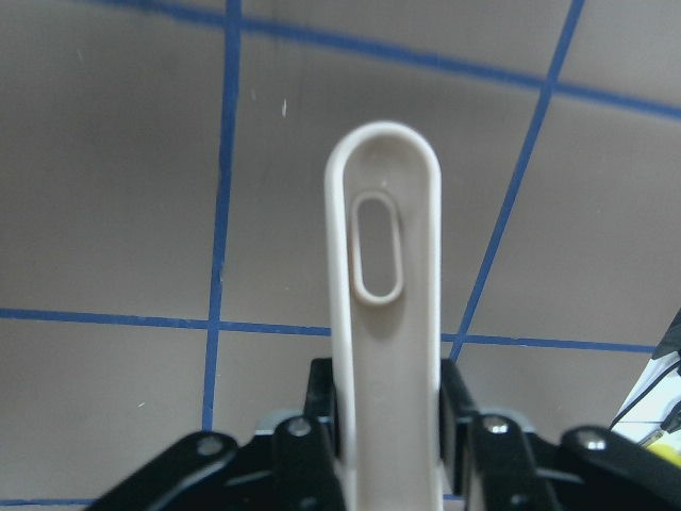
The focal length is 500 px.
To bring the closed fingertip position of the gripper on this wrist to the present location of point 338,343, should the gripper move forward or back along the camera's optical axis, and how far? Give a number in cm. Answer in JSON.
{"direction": "back", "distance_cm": 2.5}

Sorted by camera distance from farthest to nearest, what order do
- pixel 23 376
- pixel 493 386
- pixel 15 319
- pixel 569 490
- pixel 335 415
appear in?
1. pixel 493 386
2. pixel 23 376
3. pixel 15 319
4. pixel 335 415
5. pixel 569 490

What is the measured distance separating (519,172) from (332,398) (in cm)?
34.5

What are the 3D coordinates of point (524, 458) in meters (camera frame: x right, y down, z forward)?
(0.031, 0.037, 0.089)

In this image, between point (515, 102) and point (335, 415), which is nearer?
point (335, 415)

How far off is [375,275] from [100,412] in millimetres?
296

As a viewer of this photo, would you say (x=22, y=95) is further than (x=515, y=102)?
No

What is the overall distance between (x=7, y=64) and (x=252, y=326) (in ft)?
0.876

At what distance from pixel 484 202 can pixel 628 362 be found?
287 millimetres

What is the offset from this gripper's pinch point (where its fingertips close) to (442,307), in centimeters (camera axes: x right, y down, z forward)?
(7.7, 1.2, 31.7)

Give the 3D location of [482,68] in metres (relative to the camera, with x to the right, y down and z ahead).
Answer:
(0.100, -0.138, 0.371)

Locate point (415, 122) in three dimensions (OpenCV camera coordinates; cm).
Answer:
(5.1, -10.1, 38.4)

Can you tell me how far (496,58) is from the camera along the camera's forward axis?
369 mm

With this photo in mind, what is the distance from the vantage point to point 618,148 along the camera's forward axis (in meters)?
0.422

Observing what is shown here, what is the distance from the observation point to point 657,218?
46.3cm

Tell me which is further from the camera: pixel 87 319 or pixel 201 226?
pixel 87 319

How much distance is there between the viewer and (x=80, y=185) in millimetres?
369

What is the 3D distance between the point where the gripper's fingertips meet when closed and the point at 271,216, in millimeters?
265

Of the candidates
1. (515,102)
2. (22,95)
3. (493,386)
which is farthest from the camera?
(493,386)

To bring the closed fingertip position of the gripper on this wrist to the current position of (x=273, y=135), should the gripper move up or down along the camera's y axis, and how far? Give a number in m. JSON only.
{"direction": "up", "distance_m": 0.127}

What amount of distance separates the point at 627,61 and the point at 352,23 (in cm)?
21.8

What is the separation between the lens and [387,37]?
0.351 meters

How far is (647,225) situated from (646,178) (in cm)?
5.0

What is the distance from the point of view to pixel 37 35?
1.041ft

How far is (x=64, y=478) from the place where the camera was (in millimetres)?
513

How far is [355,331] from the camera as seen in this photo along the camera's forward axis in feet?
0.511

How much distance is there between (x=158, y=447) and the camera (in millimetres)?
511
